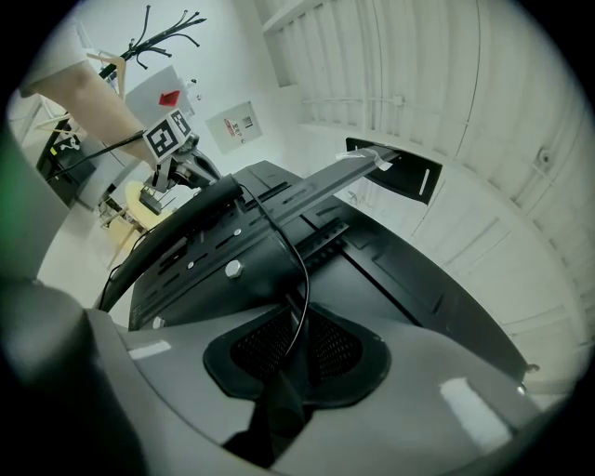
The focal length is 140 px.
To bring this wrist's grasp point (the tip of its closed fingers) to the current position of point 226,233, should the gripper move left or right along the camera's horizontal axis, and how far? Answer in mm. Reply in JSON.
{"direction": "left", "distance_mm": 105}

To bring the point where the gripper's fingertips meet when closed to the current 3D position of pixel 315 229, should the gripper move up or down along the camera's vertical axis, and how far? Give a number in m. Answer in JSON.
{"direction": "up", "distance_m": 0.064}

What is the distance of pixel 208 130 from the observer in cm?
121.6

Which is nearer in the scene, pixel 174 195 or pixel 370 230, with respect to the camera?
pixel 370 230

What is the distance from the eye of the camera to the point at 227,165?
160.1 cm

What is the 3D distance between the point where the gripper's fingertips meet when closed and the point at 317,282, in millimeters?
115

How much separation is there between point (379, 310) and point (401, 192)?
296 mm

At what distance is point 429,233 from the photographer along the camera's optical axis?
127.5cm

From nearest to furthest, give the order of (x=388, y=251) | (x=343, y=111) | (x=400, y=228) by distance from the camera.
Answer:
1. (x=388, y=251)
2. (x=343, y=111)
3. (x=400, y=228)

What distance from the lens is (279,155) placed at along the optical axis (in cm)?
194.9

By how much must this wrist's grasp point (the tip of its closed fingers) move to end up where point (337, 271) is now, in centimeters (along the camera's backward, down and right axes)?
(-11.3, 0.6, 6.9)

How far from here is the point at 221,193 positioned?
0.233 m

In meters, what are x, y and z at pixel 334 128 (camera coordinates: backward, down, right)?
(-1.370, -1.227, 0.410)

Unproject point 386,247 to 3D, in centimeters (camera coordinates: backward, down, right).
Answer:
(-23.9, 2.5, 16.5)

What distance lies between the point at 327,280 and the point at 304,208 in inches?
4.57

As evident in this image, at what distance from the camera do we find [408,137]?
0.903m

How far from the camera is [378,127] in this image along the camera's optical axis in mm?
1080

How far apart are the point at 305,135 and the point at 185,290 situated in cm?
246.2

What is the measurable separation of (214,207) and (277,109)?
2037 millimetres

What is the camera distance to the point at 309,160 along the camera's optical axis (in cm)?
249.0

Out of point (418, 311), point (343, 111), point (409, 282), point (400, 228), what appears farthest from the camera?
point (400, 228)

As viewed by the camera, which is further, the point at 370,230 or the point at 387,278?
the point at 370,230

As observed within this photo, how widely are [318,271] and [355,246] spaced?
0.276 feet

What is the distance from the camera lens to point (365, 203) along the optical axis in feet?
6.494

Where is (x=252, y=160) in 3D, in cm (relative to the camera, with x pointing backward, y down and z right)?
(-176.3, -103.4, -64.5)

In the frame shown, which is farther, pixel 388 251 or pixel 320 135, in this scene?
pixel 320 135

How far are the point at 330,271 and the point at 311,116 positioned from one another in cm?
232.1
